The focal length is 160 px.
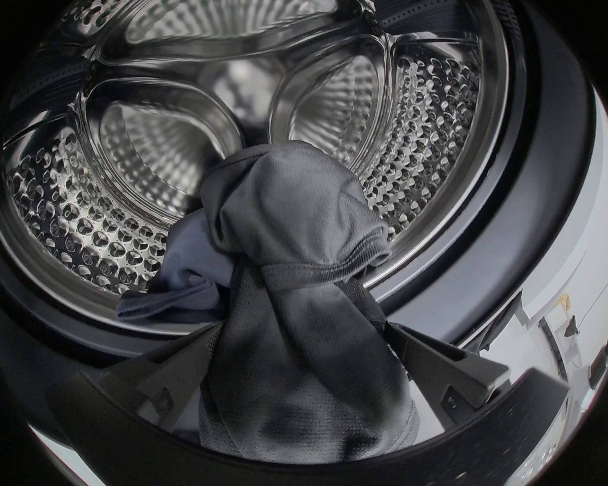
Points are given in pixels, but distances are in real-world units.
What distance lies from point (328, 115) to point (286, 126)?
0.234ft

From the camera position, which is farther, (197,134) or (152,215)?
(152,215)

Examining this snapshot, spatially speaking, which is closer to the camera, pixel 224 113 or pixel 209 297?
pixel 209 297

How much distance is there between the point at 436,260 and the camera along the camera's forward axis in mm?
105

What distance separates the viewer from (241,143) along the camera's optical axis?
189 mm

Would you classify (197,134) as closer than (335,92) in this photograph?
Yes

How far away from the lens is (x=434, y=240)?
0.356 feet

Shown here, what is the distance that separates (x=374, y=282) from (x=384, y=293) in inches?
0.46

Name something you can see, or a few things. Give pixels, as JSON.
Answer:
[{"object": "dark grey garment", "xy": [298, 254]}, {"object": "blue-grey cloth", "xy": [183, 265]}, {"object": "drum", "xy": [158, 140]}]

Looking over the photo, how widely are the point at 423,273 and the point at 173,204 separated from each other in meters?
0.357

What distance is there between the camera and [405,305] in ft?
0.351

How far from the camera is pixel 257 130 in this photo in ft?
0.605

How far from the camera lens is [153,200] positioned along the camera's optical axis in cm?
21.3

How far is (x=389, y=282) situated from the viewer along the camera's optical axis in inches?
4.71

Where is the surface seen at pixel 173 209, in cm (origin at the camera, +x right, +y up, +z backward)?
(-23.1, 5.7, -24.2)

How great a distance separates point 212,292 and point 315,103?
0.265 m

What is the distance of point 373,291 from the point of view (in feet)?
0.399

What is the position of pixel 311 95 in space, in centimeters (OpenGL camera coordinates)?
(1.0, 20.5, -18.2)
